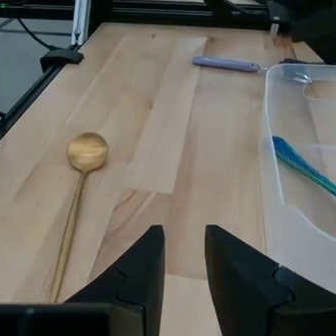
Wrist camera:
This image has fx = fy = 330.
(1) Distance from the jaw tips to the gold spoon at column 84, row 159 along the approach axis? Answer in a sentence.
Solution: Only counting the approach direction, the gold spoon at column 84, row 159 is forward of the fingertip plane by 197 mm.
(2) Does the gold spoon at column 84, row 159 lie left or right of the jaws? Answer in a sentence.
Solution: To line up with the gold spoon at column 84, row 159, the gripper must shift left.
